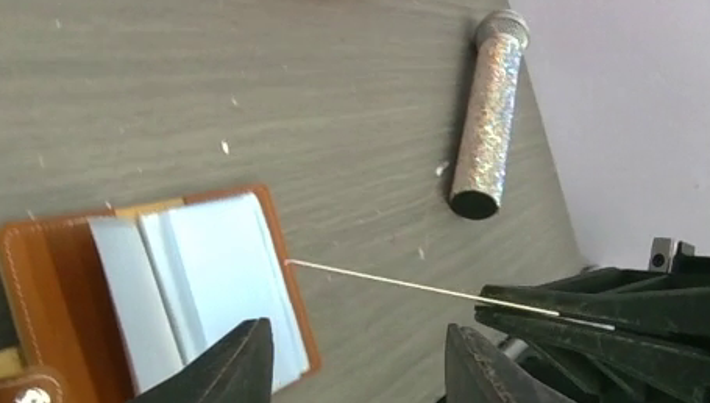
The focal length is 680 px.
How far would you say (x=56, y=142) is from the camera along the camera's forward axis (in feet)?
0.90

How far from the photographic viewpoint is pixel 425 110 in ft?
1.78

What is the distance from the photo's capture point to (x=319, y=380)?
0.36 meters

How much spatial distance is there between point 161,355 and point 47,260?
62mm

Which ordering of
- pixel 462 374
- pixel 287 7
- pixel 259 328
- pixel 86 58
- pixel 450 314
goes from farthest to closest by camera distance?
pixel 450 314 > pixel 287 7 > pixel 86 58 > pixel 259 328 > pixel 462 374

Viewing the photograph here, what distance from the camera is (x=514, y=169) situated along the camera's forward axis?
0.67 meters

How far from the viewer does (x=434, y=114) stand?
0.55 metres

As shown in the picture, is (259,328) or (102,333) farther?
(102,333)

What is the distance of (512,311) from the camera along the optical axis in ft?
0.75

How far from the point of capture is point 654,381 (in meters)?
0.22

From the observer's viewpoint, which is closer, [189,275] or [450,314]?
[189,275]

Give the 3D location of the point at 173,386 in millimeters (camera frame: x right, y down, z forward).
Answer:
(-28, 28, 101)

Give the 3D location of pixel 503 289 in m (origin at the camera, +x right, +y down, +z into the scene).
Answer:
(0.051, 0.030, 0.228)

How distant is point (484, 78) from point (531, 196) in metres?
0.15

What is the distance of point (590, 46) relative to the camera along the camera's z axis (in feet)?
2.54

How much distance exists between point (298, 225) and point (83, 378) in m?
0.17

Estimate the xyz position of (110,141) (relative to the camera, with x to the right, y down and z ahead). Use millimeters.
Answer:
(-105, -25, 294)

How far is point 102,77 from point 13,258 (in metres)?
0.10

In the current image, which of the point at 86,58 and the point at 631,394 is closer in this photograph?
the point at 631,394

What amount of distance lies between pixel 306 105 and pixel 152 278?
0.560 feet

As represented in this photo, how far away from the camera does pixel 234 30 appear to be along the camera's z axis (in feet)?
1.25

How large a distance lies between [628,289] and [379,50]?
315 millimetres

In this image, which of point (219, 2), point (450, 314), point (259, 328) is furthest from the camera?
point (450, 314)
